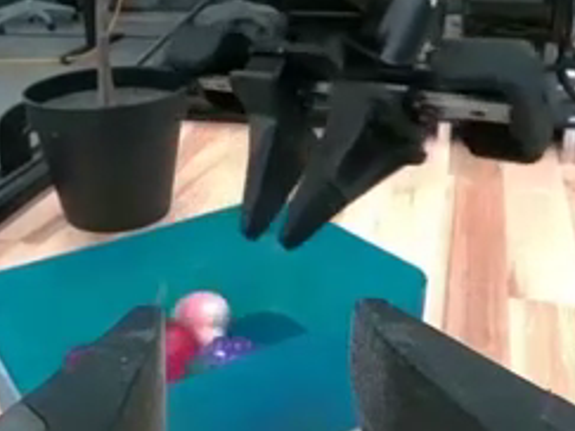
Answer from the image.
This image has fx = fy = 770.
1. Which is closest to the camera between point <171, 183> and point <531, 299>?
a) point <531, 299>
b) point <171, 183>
a)
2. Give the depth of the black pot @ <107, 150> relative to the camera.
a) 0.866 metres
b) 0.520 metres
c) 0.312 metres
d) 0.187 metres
b)
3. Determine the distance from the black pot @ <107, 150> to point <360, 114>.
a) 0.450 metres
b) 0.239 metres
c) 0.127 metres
b)
